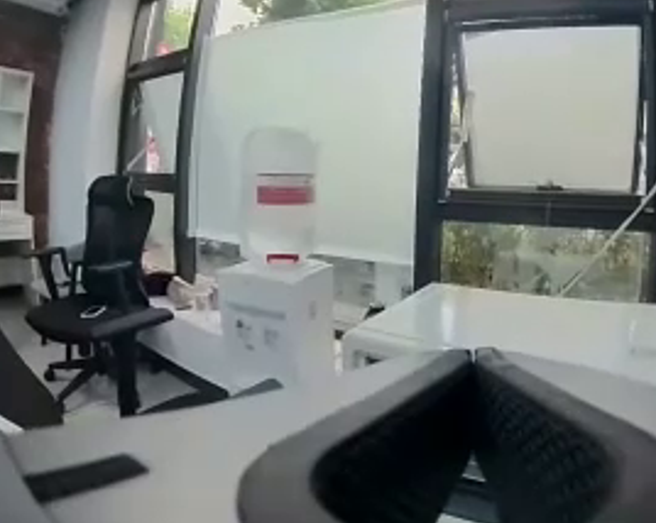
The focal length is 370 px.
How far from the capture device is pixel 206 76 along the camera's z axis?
227.9 centimetres

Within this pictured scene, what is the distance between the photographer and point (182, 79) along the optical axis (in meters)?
2.45

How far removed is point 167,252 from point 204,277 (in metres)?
0.40

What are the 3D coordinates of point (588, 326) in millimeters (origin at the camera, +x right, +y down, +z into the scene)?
(320, 100, 401)

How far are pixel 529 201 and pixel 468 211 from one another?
248 mm

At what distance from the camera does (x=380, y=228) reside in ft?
5.53

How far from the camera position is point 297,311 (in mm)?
1245

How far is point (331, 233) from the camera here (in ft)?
6.10

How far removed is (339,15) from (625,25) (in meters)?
1.37

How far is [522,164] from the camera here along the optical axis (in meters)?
1.39

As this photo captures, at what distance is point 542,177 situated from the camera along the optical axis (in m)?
1.35

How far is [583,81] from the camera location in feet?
3.62

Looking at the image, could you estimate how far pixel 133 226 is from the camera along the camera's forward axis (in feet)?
6.79

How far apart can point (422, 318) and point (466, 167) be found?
124.5 cm

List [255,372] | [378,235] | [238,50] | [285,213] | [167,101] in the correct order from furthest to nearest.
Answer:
[167,101]
[238,50]
[378,235]
[255,372]
[285,213]

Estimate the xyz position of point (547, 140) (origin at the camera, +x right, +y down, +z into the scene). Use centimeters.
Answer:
(88.5, -48.6, 128.5)

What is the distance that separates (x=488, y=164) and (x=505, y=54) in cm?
50.0

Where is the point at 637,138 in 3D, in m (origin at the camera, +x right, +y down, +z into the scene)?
(1.186, -0.450, 1.044)

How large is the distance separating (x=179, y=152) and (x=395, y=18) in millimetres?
1575

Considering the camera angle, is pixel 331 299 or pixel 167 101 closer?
pixel 331 299

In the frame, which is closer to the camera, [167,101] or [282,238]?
[282,238]

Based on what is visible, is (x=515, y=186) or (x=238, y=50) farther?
(x=238, y=50)

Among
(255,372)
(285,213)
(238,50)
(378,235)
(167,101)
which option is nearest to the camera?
(285,213)
